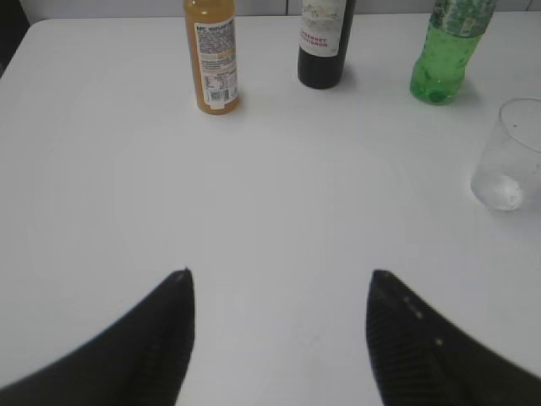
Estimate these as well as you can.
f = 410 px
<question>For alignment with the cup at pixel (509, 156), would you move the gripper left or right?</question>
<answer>Right.</answer>
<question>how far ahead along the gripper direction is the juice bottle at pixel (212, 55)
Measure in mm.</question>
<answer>364 mm.</answer>
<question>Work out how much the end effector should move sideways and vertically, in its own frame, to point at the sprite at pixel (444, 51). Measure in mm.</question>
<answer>Right by 189 mm / up by 55 mm.</answer>
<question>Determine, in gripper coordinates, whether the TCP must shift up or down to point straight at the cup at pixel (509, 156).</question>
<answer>Down.</answer>
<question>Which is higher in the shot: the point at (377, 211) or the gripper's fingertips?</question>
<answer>The point at (377, 211).</answer>
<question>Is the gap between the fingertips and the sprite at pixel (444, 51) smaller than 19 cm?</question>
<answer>No.</answer>
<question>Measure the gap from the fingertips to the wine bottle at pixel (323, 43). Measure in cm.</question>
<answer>42.6 cm.</answer>
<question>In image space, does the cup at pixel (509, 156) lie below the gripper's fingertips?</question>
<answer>No.</answer>
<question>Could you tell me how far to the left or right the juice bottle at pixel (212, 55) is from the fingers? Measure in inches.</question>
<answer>Left by 2.7 in.</answer>
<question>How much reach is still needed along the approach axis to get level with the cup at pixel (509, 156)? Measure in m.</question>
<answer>0.268 m.</answer>
